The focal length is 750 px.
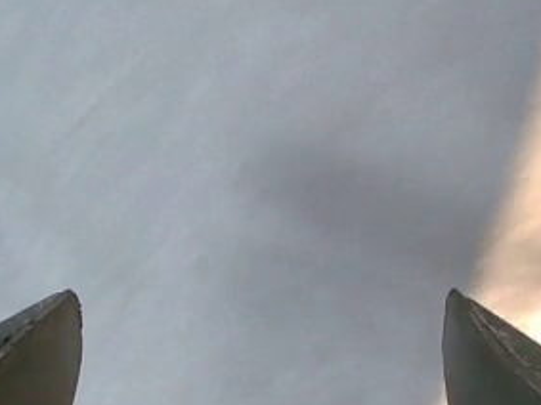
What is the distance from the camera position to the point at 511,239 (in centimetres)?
20.2

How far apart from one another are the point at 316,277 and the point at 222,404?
0.049 m

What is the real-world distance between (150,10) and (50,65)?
0.030m

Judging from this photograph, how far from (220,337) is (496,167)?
9.0 centimetres

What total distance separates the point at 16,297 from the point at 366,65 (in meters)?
0.118

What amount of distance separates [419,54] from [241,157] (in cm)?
5.3

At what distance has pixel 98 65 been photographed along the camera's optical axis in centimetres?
19.5

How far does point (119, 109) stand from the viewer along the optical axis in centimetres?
19.8

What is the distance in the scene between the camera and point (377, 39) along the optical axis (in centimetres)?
18.9

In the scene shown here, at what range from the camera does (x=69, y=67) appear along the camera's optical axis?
0.196 meters

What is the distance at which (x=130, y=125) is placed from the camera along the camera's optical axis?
0.654ft

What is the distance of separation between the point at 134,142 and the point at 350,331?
0.080 m

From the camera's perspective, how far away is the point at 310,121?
196mm

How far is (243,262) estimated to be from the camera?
0.683ft

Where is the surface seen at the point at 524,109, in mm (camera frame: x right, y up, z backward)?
(65, 24, -191)

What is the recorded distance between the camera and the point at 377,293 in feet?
0.684

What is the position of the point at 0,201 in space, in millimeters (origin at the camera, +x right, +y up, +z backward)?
(-74, 0, -208)

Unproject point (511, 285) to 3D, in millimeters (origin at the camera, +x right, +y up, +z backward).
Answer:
(66, -23, -205)

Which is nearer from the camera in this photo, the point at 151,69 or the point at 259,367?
the point at 151,69

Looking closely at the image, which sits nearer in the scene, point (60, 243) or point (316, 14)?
point (316, 14)
